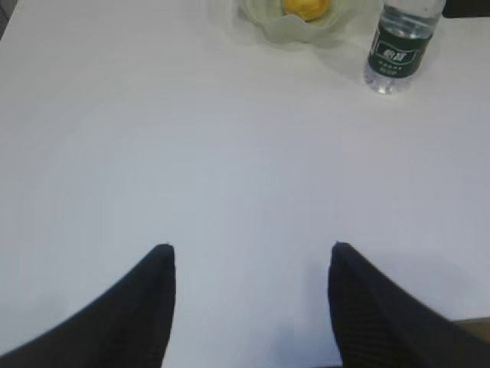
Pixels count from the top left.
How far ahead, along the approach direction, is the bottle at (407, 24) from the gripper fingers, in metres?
0.319 metres
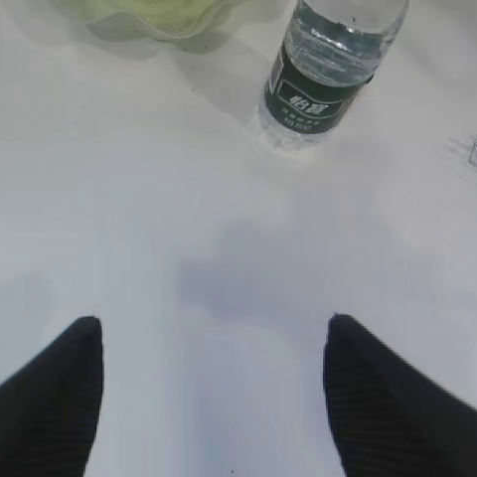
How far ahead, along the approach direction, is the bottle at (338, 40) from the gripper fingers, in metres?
0.182 metres
